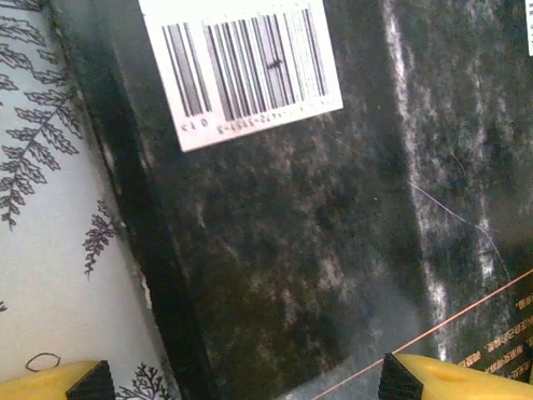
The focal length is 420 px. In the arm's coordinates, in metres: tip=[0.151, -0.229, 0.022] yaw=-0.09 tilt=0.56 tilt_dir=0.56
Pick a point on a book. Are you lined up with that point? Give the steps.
Book: at (339, 147)
Spot straight below the gripper: (245, 372)
Offset right in the image ≈ 0.026 m
Offset up in the image ≈ 0.050 m
Image right, in the arm's axes = (cos(yaw), sin(yaw)) = (cos(-0.09), sin(-0.09)) = (0.996, -0.090)
Image up, in the arm's axes = (-sin(yaw), cos(yaw)) = (0.090, 0.996)
Move = offset right * image right + offset up * image up = 0.026 * (0.996, -0.090) + 0.050 * (0.090, 0.996) = (0.030, 0.047) m
New position = tip + move = (0.151, -0.229) + (0.030, 0.047) = (0.181, -0.182) m
Distance to move = sqrt(0.030^2 + 0.047^2) = 0.056 m
Lined up (within 0.02 m)? 0.056 >= 0.02, so no
